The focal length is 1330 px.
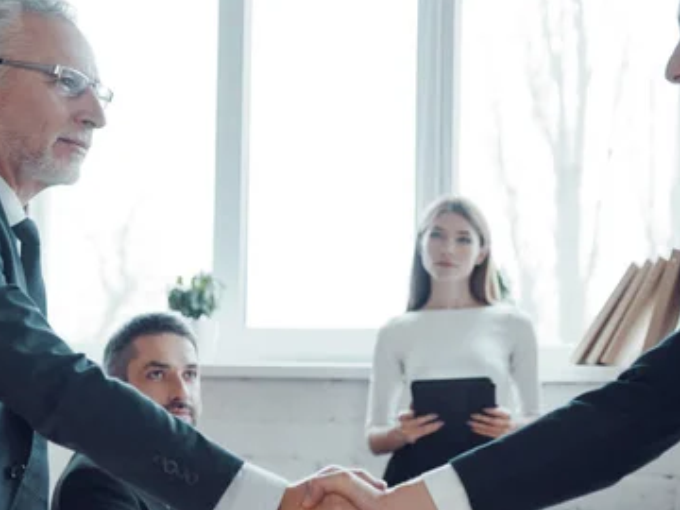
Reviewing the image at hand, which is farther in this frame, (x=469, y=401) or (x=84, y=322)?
(x=84, y=322)

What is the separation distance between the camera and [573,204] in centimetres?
426

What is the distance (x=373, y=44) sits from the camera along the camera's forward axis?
461 cm

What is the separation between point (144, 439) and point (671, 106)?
273 centimetres

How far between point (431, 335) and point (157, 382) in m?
1.21

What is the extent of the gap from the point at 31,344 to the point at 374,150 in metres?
2.86

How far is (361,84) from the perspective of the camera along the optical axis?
4611 mm

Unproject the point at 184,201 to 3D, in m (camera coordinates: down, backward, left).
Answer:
(-0.20, -4.86, 0.57)

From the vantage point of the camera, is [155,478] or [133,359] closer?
[155,478]

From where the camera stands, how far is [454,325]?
3747mm

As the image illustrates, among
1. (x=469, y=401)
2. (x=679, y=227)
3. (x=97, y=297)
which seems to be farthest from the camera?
(x=97, y=297)

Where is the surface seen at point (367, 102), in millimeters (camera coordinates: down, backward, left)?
(-522, -4590, -94)

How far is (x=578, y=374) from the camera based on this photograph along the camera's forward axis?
3.92 meters

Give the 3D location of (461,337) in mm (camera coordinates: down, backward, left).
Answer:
(229, -3719, -340)

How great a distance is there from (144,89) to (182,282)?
0.87 meters

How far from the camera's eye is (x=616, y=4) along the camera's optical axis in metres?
4.26

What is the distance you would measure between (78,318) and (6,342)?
329 centimetres

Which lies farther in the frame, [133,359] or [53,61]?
[133,359]

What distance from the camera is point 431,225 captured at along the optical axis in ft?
12.4

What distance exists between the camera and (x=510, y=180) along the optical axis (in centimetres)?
435

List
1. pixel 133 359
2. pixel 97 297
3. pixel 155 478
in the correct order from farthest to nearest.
pixel 97 297, pixel 133 359, pixel 155 478

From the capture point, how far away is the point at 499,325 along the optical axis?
3.72 meters

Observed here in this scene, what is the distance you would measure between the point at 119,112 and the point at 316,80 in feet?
2.69
